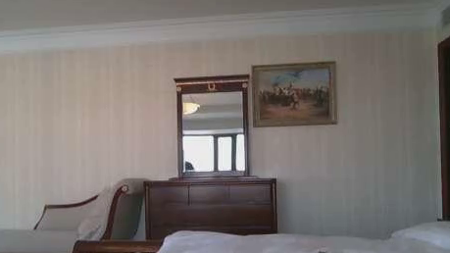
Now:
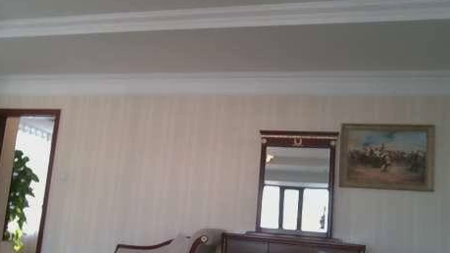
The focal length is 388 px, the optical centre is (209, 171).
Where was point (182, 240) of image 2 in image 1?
[107, 193]
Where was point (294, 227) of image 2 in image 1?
[212, 169]
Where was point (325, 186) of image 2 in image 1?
[240, 128]
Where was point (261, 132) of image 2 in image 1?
[175, 80]
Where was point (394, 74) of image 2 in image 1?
[297, 13]
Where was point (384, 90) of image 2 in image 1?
[289, 30]
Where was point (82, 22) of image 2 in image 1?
out of view
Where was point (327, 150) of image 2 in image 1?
[240, 93]
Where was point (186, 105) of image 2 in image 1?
[98, 58]
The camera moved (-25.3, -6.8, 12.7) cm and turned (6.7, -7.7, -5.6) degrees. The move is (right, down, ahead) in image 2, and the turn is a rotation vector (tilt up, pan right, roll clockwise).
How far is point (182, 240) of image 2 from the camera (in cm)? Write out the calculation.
In image 1: (107, 193)
Lens distortion: small
Without the rotation = (107, 193) rotated by (-6.7, 7.7, 5.6) degrees = (156, 230)
Shift in x = 156 − 182 = -26 px
Pixels from centre = 156 − 209 = -53 px
Depth = (focal length × move right − pixels from centre × move ahead) ÷ shift = (388 × (-25.3) − (-53) × 12.7) ÷ (-26) = (-9816.4 − (-673.1)) ÷ (-26) = -9143.3 ÷ (-26) = 351.7 cm
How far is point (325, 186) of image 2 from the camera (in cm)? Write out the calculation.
In image 1: (240, 128)
Lens distortion: small
Without the rotation = (240, 128) rotated by (-6.7, 7.7, 5.6) degrees = (295, 179)
Shift in x = 295 − 325 = -30 px
Pixels from centre = 295 − 209 = 86 px
Depth = (focal length × move right − pixels from centre × move ahead) ÷ shift = (388 × (-25.3) − 86 × 12.7) ÷ (-30) = (-9816.4 − 1092.2) ÷ (-30) = -10908.6 ÷ (-30) = 363.6 cm
